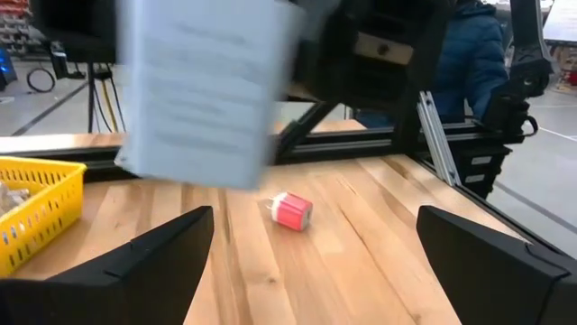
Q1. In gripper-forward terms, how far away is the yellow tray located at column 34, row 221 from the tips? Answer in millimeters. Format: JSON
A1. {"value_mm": 122}

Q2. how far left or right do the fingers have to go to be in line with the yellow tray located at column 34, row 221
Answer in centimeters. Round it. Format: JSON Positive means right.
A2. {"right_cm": -23}

